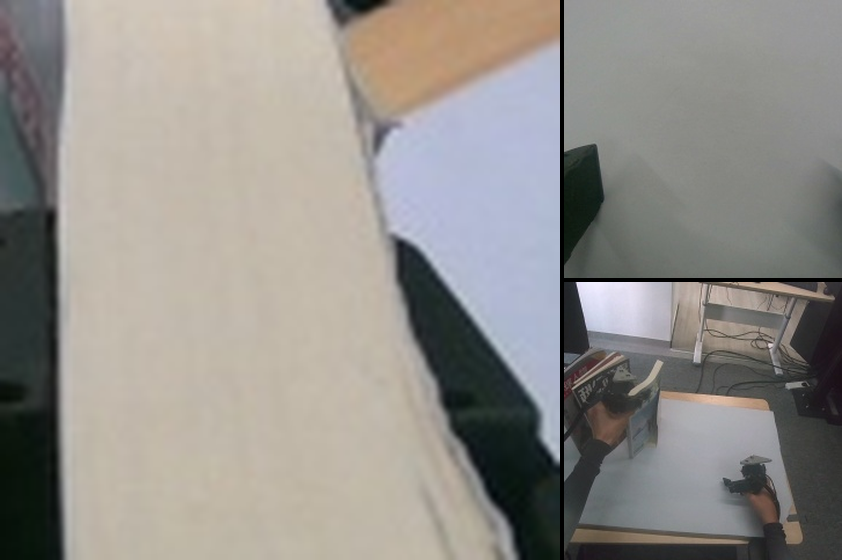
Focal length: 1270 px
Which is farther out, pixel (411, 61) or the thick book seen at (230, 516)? pixel (411, 61)
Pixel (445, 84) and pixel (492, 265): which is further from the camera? pixel (445, 84)
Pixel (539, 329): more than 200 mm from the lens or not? yep
